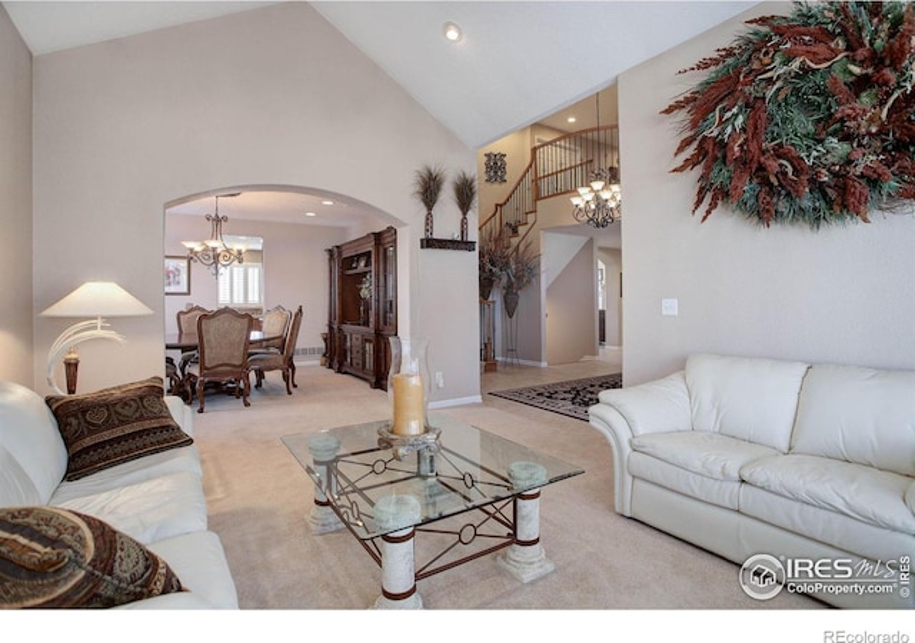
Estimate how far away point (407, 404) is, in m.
2.000
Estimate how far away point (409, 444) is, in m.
1.991
